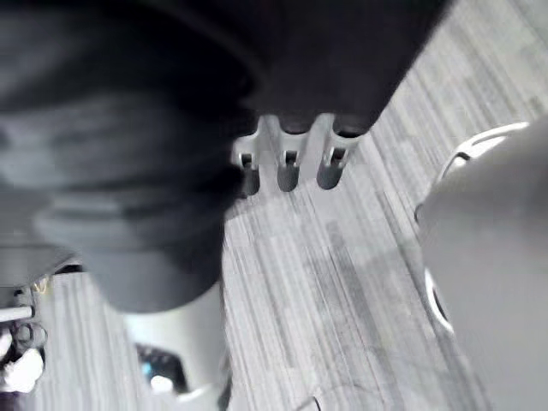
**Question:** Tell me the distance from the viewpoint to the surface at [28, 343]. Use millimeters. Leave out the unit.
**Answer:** 1224

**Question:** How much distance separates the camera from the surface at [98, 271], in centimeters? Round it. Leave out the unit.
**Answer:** 6

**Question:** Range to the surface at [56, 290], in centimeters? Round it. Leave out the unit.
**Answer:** 112

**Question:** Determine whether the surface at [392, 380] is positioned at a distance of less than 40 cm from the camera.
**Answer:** No

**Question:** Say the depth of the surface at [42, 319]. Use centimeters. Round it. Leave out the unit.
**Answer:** 117

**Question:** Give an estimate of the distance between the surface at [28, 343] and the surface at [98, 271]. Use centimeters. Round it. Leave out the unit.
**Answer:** 173

